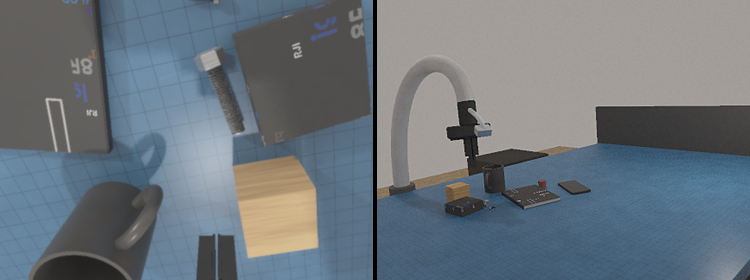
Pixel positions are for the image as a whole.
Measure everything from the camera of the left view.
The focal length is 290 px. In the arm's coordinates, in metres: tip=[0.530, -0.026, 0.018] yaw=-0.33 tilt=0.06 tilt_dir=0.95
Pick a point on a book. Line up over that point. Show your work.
Book: at (51, 73)
Going straight down, the gripper lands at: (213, 153)
Error right in the image ≈ -0.114 m
Error up in the image ≈ 0.069 m
Image right, in the arm's axes = (cos(yaw), sin(yaw)) = (cos(-0.33), sin(-0.33)) = (0.946, -0.324)
Image up, in the arm's axes = (-sin(yaw), cos(yaw)) = (0.324, 0.946)
Move = error right · image right + error up · image up = -0.114 · (0.946, -0.324) + 0.069 · (0.324, 0.946) = (-0.085, 0.102) m
Target = tip + move = (0.530, -0.026) + (-0.085, 0.102) = (0.445, 0.076) m
Length of the move = √((-0.085)² + 0.102²) = 0.133 m
Lined up already (within 0.02 m)? 0.133 ≥ 0.02, so no
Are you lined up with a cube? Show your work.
Cube: at (276, 207)
Going straight down, the gripper lands at: (213, 153)
Error right in the image ≈ 0.044 m
Error up in the image ≈ -0.017 m
Image right, in the arm's axes = (cos(yaw), sin(yaw)) = (cos(-0.33), sin(-0.33)) = (0.946, -0.324)
Image up, in the arm's axes = (-sin(yaw), cos(yaw)) = (0.324, 0.946)
Move = error right · image right + error up · image up = 0.044 · (0.946, -0.324) + (-0.017) · (0.324, 0.946) = (0.036, -0.030) m
Target = tip + move = (0.530, -0.026) + (0.036, -0.030) = (0.566, -0.056) m
Length of the move = √(0.036² + (-0.030)²) = 0.047 m
Lined up (within 0.02 m)? 0.047 ≥ 0.02, so no
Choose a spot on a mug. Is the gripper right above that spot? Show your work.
Mug: at (100, 239)
Going straight down, the gripper lands at: (213, 153)
Error right in the image ≈ -0.077 m
Error up in the image ≈ -0.028 m
Image right, in the arm's axes = (cos(yaw), sin(yaw)) = (cos(-0.33), sin(-0.33)) = (0.946, -0.324)
Image up, in the arm's axes = (-sin(yaw), cos(yaw)) = (0.324, 0.946)
Move = error right · image right + error up · image up = -0.077 · (0.946, -0.324) + (-0.028) · (0.324, 0.946) = (-0.082, -0.002) m
Target = tip + move = (0.530, -0.026) + (-0.082, -0.002) = (0.448, -0.028) m
Length of the move = √((-0.082)² + (-0.002)²) = 0.082 m
Lined up (within 0.02 m)? 0.082 ≥ 0.02, so no
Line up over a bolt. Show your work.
Bolt: at (221, 86)
Going straight down, the gripper lands at: (213, 153)
Error right in the image ≈ 0.006 m
Error up in the image ≈ 0.060 m
Image right, in the arm's axes = (cos(yaw), sin(yaw)) = (cos(-0.33), sin(-0.33)) = (0.946, -0.324)
Image up, in the arm's axes = (-sin(yaw), cos(yaw)) = (0.324, 0.946)
Move = error right · image right + error up · image up = 0.006 · (0.946, -0.324) + 0.060 · (0.324, 0.946) = (0.025, 0.055) m
Target = tip + move = (0.530, -0.026) + (0.025, 0.055) = (0.555, 0.029) m
Length of the move = √(0.025² + 0.055²) = 0.060 m
Lined up already (within 0.02 m)? 0.060 ≥ 0.02, so no
